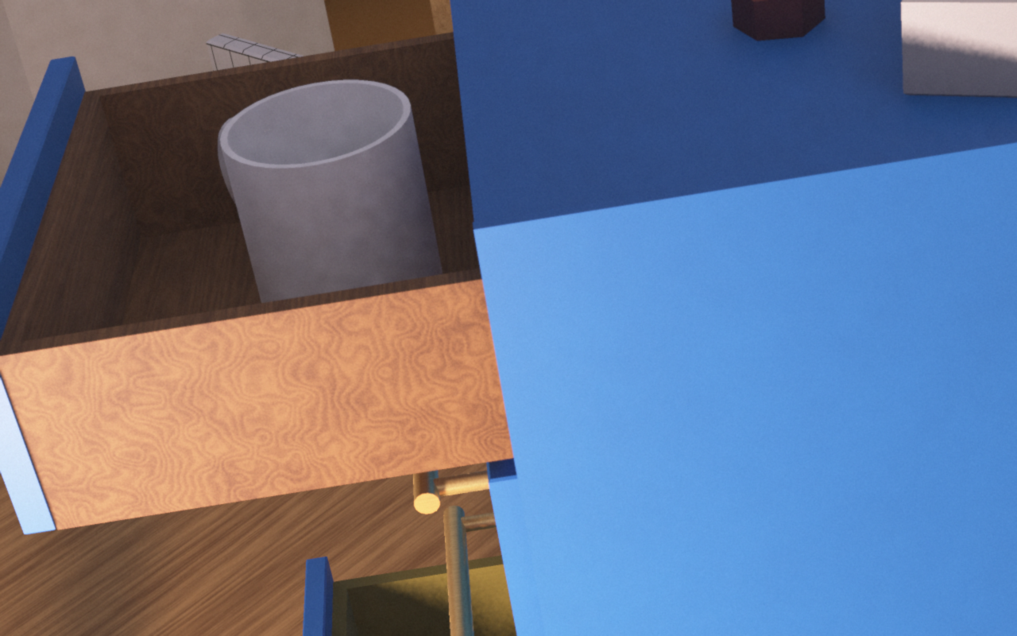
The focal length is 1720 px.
Prompt: Please give distance of the mug at (331, 199) from point (785, 62).
Response: 0.187 m

Prompt: how far apart point (438, 353) and point (278, 26)
Response: 3.071 m

Prompt: Determine the distance from point (600, 544) to point (237, 228).
Response: 0.272 m

Prompt: Which is nearer to the camera, would you say: point (278, 26) or the mug at (331, 199)?
Response: the mug at (331, 199)

Prompt: which one closer to camera, point (438, 353) or point (237, 228)?
Response: point (438, 353)

